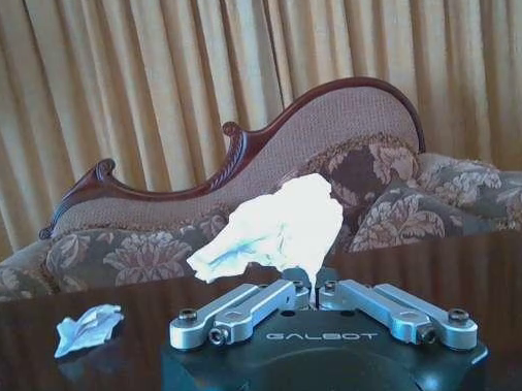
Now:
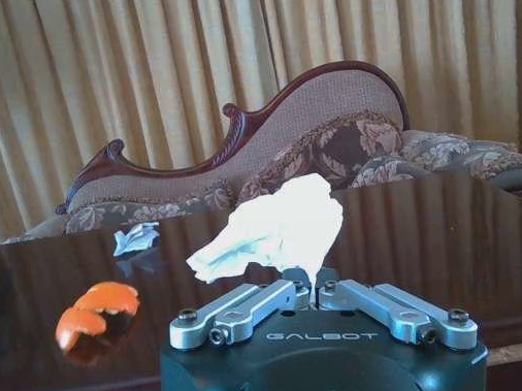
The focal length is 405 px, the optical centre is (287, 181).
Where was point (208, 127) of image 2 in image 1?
[210, 147]
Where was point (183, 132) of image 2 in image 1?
[181, 149]
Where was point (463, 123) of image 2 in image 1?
[481, 144]
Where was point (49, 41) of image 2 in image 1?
[40, 52]
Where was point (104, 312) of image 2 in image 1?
out of view
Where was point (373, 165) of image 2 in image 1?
[390, 198]
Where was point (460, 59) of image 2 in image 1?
[478, 75]
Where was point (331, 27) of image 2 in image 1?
[340, 40]
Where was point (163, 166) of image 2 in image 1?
[160, 188]
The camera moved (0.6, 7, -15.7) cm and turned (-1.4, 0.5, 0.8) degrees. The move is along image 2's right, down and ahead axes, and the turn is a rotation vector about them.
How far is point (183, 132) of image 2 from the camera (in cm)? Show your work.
Same point in image 1: (181, 149)
Lens distortion: small
Without the rotation = (181, 149) rotated by (1.4, -0.5, -0.8) degrees = (176, 140)
Parallax in y = 140 - 132 = 8 px, too small to triangulate
Estimated depth ~ 238.1 cm
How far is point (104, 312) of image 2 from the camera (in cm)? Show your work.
Same point in image 1: out of view, so can't triangulate
Estimated depth ~ 40.0 cm
